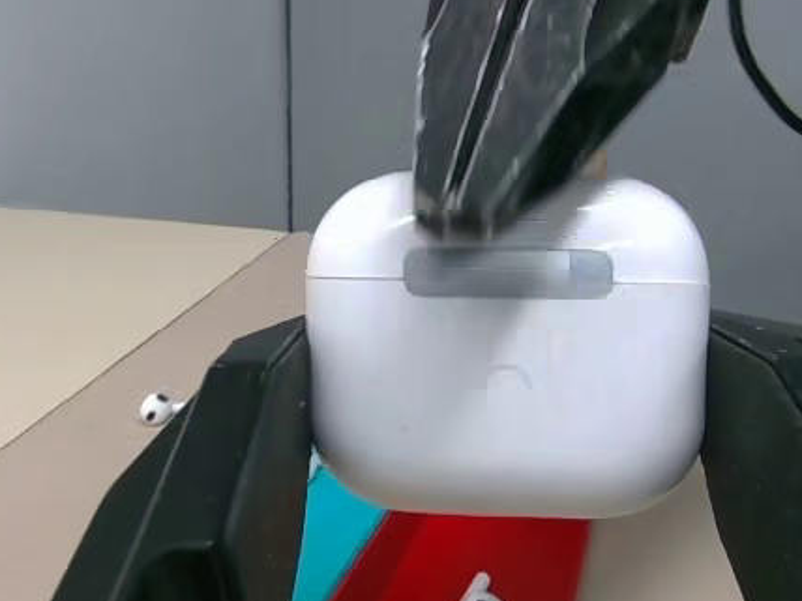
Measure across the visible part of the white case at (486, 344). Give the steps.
Actual span: about 4.8 cm
Edge pixels: (309, 339), (704, 352)
Span in pixels = sqrt((704 - 309)^2 + (352 - 339)^2) = 395 px
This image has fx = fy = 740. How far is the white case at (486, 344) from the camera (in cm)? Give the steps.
Depth = focal length * actual span / span in pixels = 740 * 4.8 / 395 = 9.0 cm
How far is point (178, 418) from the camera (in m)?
0.07
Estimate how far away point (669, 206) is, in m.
0.09
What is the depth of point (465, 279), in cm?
8.7
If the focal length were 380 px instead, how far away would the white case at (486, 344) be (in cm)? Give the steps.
Depth = focal length * actual span / span in pixels = 380 * 4.8 / 395 = 4.6 cm
